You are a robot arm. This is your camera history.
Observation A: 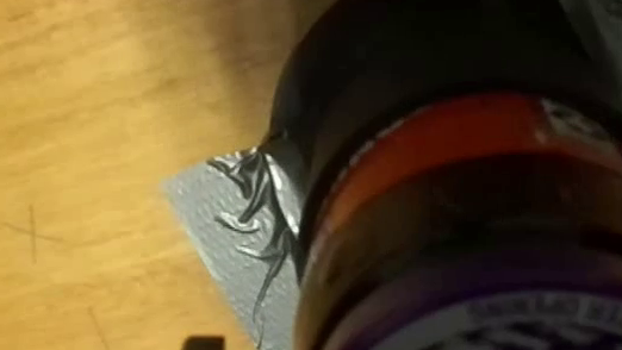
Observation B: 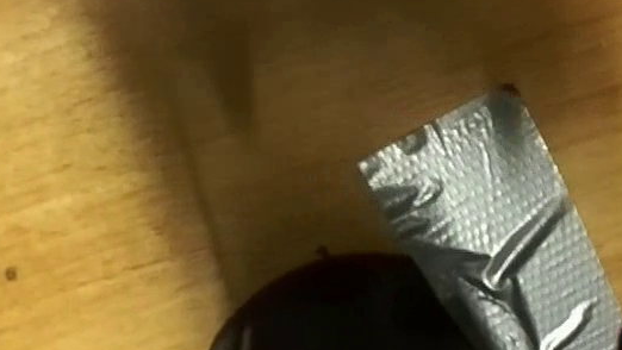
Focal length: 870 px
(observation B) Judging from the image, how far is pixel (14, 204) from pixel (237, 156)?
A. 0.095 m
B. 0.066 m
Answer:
B
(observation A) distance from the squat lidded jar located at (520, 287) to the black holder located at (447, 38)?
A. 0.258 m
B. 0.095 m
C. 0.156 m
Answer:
B
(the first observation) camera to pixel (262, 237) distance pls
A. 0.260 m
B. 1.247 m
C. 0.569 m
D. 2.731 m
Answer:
A
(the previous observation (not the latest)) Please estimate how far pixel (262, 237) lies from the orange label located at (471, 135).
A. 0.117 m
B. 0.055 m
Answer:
A
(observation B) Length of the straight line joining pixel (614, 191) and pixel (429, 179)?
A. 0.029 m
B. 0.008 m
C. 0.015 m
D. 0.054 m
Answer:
D
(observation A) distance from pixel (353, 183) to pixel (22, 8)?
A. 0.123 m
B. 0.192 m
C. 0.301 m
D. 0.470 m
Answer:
A
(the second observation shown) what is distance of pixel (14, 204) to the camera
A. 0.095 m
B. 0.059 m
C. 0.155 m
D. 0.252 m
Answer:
D
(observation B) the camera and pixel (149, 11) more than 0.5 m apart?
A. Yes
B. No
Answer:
B
